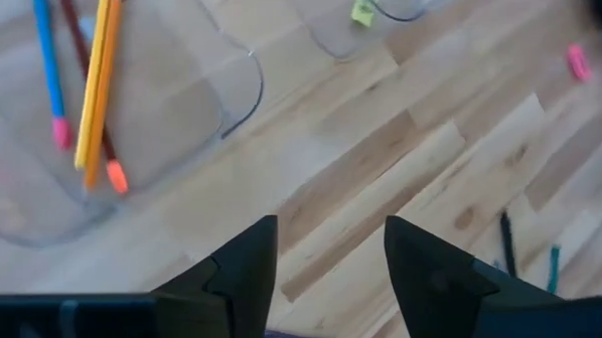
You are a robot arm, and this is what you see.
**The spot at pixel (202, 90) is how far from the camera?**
The camera sees the spot at pixel (202, 90) at a depth of 0.305 metres.

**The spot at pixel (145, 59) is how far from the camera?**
The camera sees the spot at pixel (145, 59) at a depth of 0.291 metres.

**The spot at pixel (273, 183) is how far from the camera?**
The camera sees the spot at pixel (273, 183) at a depth of 0.319 metres.

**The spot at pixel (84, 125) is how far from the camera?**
The camera sees the spot at pixel (84, 125) at a depth of 0.256 metres.

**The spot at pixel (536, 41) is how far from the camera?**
The camera sees the spot at pixel (536, 41) at a depth of 0.447 metres.

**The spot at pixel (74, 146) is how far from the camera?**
The camera sees the spot at pixel (74, 146) at a depth of 0.270 metres.

